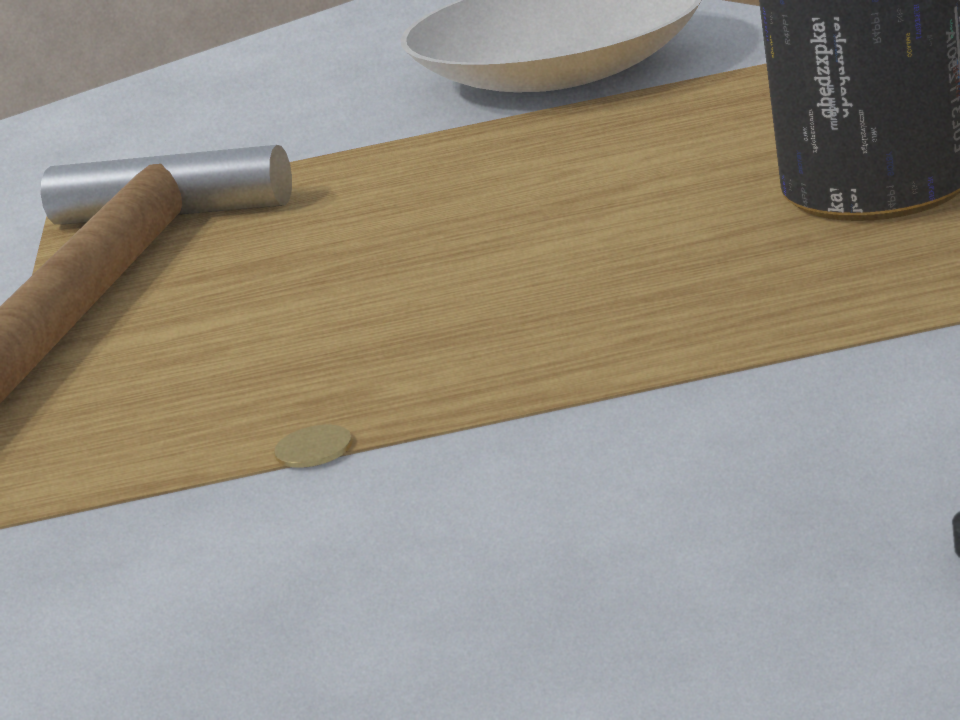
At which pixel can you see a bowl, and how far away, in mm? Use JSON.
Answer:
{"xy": [542, 37], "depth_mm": 1004}

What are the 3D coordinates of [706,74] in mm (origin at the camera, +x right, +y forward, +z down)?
(108, 919, -136)

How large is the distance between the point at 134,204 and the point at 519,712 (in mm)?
400

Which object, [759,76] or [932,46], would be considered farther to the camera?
[759,76]

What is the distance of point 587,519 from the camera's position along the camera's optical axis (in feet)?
1.834

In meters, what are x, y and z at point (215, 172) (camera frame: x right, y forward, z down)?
(-0.115, 0.842, -0.082)

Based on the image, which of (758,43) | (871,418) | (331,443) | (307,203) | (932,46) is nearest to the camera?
(871,418)

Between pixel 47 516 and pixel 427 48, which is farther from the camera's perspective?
pixel 427 48

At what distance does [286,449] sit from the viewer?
62.7 cm

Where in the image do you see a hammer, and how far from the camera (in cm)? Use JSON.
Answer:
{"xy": [122, 232], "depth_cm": 79.5}

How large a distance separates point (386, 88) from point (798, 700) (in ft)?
1.921

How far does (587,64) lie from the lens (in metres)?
0.896

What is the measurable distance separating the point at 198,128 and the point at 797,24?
388 mm

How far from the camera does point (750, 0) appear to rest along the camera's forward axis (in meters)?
3.386

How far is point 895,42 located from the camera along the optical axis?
2.253ft

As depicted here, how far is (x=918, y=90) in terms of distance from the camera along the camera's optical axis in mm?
696

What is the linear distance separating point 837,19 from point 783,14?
2.2 centimetres

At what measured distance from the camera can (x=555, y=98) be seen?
0.927 metres

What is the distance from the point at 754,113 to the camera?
2.798 feet
